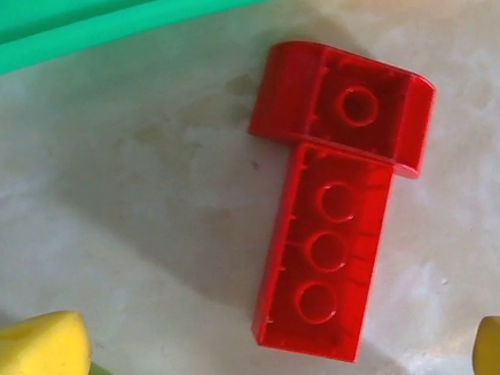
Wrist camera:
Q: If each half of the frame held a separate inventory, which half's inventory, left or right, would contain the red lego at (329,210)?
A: Right
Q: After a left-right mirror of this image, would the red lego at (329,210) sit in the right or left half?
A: Left
